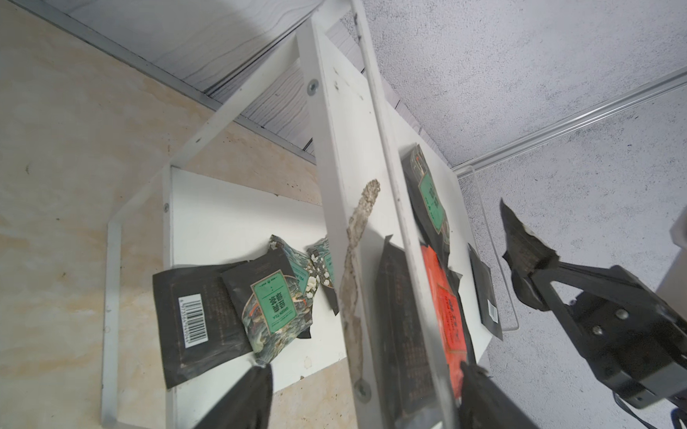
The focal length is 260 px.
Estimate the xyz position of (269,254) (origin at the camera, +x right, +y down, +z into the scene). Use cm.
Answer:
(-7.5, 3.9, 26.9)

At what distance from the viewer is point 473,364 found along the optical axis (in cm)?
17.6

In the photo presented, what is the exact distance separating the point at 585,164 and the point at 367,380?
87.5 centimetres

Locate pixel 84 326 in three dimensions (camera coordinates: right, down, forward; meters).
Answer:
(-0.264, 0.107, 0.274)

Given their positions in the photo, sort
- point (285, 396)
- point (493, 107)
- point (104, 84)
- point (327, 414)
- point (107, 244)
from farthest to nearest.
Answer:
point (493, 107) → point (327, 414) → point (285, 396) → point (104, 84) → point (107, 244)

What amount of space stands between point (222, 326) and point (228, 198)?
11.1 cm

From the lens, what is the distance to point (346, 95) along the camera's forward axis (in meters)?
0.142

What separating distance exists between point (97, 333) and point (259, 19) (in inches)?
15.86

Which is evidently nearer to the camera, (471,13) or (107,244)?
(107,244)

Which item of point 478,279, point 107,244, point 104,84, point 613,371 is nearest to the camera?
point 613,371

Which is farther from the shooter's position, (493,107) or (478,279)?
(493,107)

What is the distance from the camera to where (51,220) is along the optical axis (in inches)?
11.07

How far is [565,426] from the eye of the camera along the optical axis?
0.592 metres

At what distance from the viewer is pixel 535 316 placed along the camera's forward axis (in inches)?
26.48

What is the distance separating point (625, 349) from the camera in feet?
0.589

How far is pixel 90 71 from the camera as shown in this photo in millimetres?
349

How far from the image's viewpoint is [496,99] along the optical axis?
1.968ft

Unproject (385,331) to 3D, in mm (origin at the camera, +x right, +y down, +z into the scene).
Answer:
(17, 45, 103)

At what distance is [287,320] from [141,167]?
0.281 m

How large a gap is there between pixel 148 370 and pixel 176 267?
0.182 metres

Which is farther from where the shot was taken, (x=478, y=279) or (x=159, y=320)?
(x=478, y=279)

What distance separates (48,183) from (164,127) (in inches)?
5.84

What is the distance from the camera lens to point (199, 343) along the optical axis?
0.201 meters
